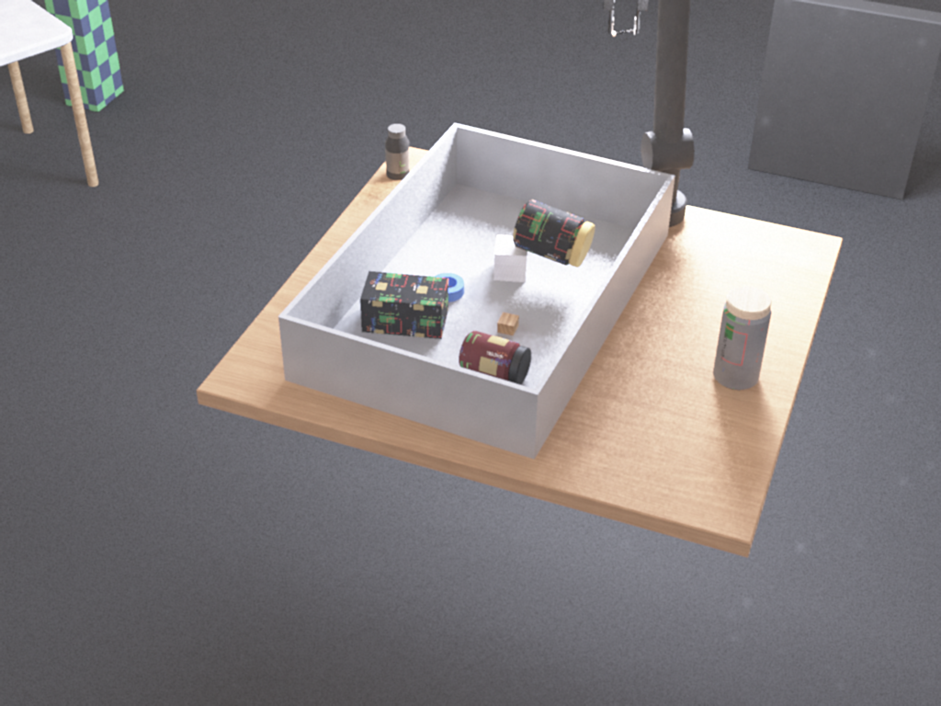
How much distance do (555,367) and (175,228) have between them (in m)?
1.991

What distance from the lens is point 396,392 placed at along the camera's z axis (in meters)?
1.910

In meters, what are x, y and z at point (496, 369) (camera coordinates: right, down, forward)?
(0.038, 0.023, 1.953)

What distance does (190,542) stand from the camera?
2.723 metres

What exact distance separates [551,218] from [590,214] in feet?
0.769

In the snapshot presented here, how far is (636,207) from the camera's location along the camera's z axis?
7.466 feet

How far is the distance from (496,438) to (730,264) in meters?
0.592

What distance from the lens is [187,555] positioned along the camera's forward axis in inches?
106.17

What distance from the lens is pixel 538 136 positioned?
13.000 feet

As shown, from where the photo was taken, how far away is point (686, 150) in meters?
2.230

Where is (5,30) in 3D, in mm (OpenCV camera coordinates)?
(-1196, -827, 3454)

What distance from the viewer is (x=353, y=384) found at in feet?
6.359

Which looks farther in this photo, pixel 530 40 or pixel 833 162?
pixel 530 40

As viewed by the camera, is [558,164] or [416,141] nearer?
[558,164]

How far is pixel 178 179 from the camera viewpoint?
12.358 ft

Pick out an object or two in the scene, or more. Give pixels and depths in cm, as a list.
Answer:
- jar (742, 337): 191.7 cm
- cube (509, 261): 216.0 cm

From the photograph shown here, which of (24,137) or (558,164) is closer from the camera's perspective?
(558,164)

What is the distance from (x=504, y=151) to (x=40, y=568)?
1.246 metres
